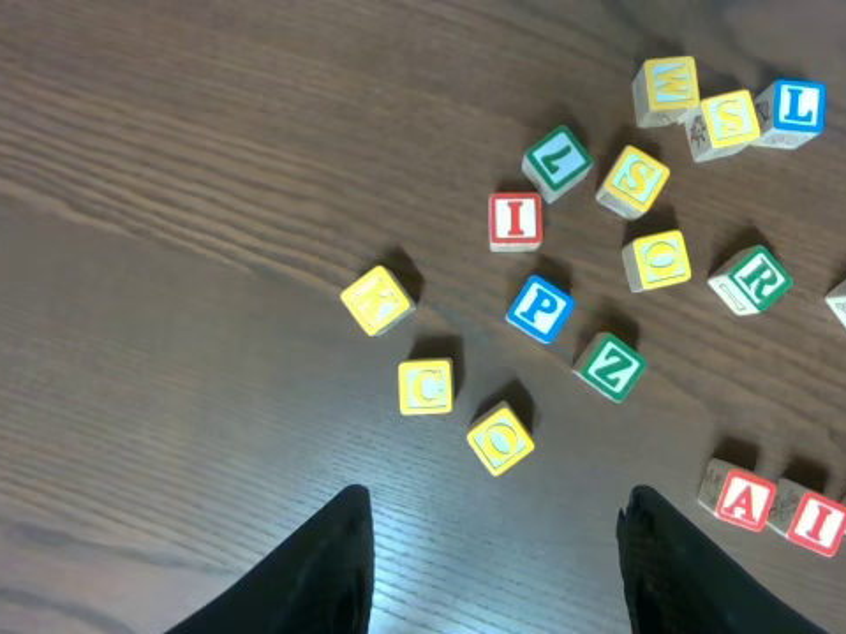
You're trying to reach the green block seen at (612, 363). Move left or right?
right
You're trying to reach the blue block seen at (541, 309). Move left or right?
right
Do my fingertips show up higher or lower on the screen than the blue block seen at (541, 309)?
lower
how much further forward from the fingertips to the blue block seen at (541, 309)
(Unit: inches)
~9.0in
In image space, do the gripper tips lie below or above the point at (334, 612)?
above
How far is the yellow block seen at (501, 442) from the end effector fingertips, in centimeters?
~23.6cm
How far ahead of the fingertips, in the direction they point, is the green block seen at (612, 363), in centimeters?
~21.4cm
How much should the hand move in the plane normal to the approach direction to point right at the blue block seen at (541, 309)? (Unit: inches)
right: 1.1in, then down: 2.7in
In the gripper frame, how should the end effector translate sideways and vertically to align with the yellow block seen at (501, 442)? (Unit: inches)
right: 0.2in, then down: 5.4in
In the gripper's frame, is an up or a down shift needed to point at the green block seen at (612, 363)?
down
